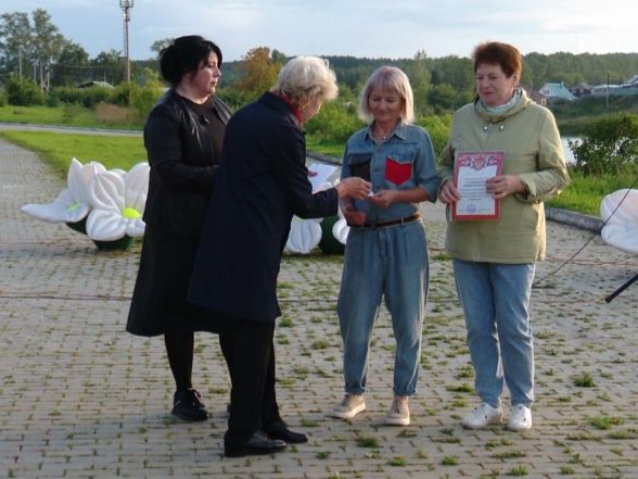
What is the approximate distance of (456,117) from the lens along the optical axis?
5683 mm

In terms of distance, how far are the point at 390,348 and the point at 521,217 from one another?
94.0 inches

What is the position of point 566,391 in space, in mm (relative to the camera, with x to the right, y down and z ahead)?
(1381, 846, 6495)

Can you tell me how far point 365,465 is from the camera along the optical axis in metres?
5.04

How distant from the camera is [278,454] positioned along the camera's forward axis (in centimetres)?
520

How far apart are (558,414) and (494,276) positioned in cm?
89

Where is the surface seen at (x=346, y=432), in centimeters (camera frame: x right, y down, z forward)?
(13, 92, 556)

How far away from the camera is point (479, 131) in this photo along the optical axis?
218 inches

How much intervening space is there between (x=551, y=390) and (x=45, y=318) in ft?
13.0

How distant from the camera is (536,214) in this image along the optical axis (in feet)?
18.2

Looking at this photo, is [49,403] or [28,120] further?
[28,120]

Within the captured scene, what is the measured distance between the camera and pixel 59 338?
26.0 feet

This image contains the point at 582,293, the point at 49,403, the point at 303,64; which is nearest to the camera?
the point at 303,64

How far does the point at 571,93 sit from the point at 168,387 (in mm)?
67228

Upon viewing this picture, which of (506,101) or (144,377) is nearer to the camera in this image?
(506,101)

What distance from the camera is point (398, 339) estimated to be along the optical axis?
5.69 m

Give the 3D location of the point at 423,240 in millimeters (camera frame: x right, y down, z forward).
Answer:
(504, 5, 5608)

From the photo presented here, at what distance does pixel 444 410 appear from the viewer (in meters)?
6.03

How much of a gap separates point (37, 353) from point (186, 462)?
263cm

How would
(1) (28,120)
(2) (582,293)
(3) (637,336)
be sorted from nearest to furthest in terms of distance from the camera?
(3) (637,336) < (2) (582,293) < (1) (28,120)

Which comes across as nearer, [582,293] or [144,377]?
[144,377]

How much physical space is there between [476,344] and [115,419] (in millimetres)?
1822

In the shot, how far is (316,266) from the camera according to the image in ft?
38.3
